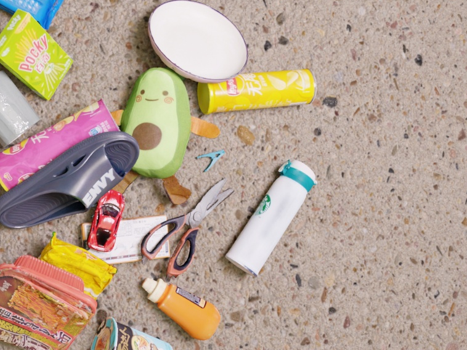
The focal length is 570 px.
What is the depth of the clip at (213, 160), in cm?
105.3
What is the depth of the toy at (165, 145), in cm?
98.9
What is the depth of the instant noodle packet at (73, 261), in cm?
94.7
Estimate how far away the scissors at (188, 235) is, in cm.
101.7
